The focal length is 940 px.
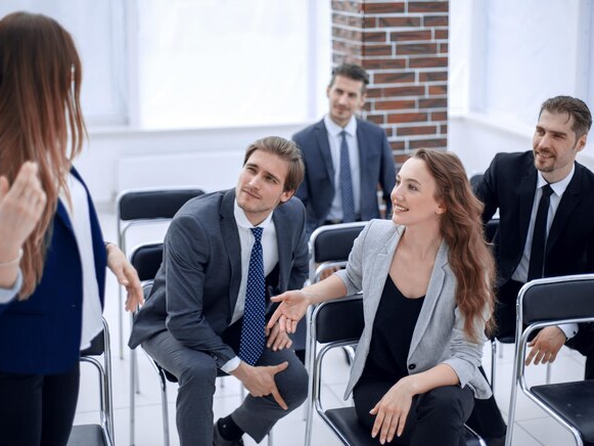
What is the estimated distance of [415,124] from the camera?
5.40 metres

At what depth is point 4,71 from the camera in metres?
1.81

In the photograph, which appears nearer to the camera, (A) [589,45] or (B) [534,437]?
(B) [534,437]

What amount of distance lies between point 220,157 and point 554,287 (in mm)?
4342

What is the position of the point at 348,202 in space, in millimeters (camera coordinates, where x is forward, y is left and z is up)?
(4367, -238, 97)

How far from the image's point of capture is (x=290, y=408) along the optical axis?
3.02 meters

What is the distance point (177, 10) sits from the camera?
6914 millimetres

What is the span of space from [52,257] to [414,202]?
1.18 metres

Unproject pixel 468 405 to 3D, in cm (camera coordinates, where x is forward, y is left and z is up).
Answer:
(263, -48, -51)

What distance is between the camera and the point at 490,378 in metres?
3.69

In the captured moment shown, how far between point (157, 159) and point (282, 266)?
396cm

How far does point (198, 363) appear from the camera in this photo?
9.35ft

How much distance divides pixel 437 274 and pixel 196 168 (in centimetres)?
439

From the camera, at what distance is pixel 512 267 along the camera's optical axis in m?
3.44

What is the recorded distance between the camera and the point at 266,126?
23.4 ft

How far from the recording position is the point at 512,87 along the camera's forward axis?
7.08 meters

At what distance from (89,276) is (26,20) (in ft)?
1.78

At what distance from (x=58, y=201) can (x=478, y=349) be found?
1.34 m

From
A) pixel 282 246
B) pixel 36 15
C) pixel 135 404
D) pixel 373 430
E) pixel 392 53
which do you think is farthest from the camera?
pixel 392 53

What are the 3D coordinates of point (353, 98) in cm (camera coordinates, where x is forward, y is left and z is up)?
(448, -27, 59)

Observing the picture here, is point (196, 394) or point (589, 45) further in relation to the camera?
point (589, 45)

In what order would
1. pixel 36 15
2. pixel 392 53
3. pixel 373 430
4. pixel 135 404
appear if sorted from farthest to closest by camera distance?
1. pixel 392 53
2. pixel 135 404
3. pixel 373 430
4. pixel 36 15

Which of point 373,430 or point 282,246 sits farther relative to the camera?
point 282,246
